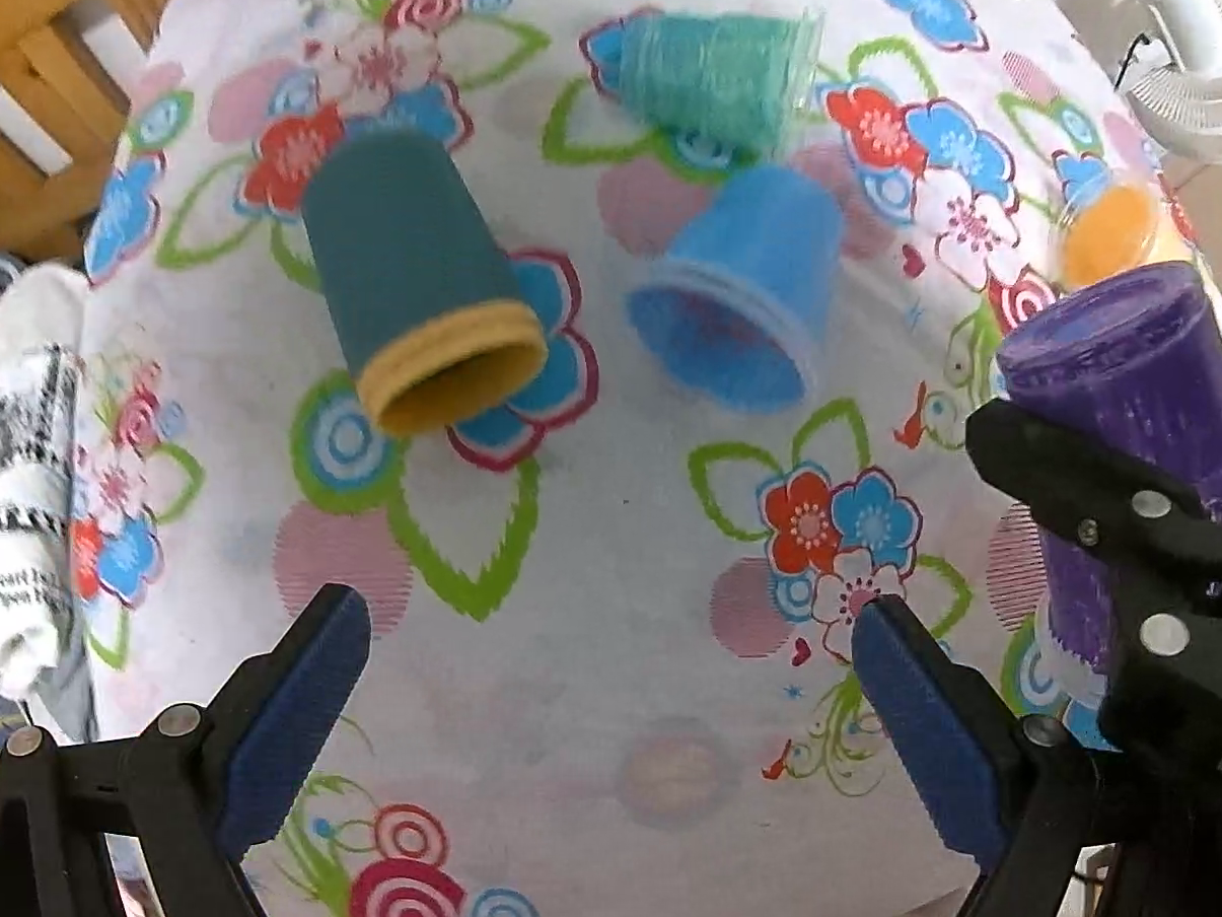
In this picture, how far from the camera is the teal cup near (718, 80)? The distance between the camera and the teal cup near (718, 80) comes out to 8.9 in.
Looking at the picture, what's the actual width of the blue cup near (743, 288)? Edge to edge, the blue cup near (743, 288) spans 2.3 in.
Compare the depth of the blue cup near (743, 288) and the purple cup near (1129, 400). Which is farther? Measured from the camera, the farther of the blue cup near (743, 288) and the purple cup near (1129, 400) is the blue cup.
Depth to the flowered tablecloth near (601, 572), please. From where the picture was taken, the flowered tablecloth is about 8.8 in away.
